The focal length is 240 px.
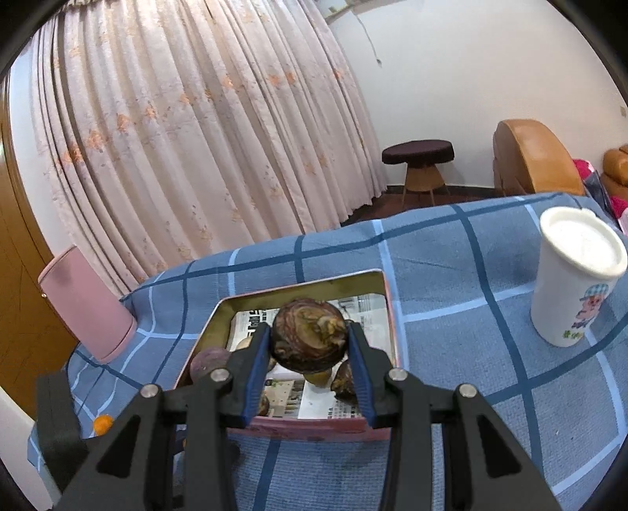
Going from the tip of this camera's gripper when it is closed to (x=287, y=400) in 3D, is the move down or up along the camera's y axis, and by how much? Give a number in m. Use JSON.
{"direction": "down", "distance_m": 0.082}

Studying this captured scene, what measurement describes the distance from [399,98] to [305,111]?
1.019 m

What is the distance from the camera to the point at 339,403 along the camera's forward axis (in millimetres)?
176

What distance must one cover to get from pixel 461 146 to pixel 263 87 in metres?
1.765

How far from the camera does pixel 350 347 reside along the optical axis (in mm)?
105

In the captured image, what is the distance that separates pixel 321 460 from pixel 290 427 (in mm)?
44

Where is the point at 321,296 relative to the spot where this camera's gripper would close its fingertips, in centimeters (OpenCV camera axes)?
(1.5, -0.7, 13.8)

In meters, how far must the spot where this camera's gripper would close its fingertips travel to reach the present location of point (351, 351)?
0.032

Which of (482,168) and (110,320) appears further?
(482,168)

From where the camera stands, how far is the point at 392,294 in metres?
0.249

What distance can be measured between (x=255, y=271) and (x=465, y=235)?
266 millimetres

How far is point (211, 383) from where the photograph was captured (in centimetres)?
7.1

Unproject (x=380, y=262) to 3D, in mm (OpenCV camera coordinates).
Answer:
(82, -8, 261)

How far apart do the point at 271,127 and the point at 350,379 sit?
57.62 inches

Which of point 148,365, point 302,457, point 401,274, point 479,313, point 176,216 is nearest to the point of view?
point 302,457

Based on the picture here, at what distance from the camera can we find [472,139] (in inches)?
61.06

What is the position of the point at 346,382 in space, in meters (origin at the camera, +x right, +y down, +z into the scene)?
(0.030, 0.085, 0.165)

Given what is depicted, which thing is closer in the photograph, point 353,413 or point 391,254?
point 353,413

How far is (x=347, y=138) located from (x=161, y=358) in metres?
2.043

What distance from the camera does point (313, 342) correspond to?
0.102m

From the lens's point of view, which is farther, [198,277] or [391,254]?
[198,277]

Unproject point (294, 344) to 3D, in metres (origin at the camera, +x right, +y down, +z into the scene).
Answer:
(-0.005, 0.033, 0.103)

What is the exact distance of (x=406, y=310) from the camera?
0.233 m

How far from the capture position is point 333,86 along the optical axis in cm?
160.4

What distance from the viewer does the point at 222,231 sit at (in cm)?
123.1

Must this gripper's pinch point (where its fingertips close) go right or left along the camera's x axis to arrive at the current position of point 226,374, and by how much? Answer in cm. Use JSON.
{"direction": "left", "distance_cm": 3.0}

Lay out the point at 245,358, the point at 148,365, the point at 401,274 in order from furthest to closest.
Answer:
the point at 148,365
the point at 401,274
the point at 245,358
